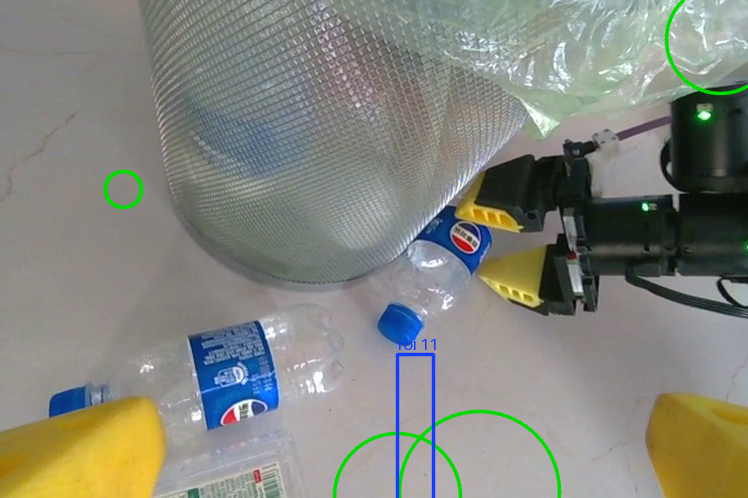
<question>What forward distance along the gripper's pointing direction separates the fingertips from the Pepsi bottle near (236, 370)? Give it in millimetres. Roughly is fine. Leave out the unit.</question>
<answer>141</answer>
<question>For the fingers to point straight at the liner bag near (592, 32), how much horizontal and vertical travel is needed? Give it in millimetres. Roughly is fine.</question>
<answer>right by 65, up by 64</answer>
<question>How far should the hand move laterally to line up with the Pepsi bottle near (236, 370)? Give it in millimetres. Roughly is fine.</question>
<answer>left by 91</answer>
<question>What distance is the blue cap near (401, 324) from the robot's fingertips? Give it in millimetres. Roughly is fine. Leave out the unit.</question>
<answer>262</answer>
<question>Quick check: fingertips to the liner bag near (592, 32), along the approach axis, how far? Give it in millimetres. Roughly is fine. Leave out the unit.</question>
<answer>111</answer>
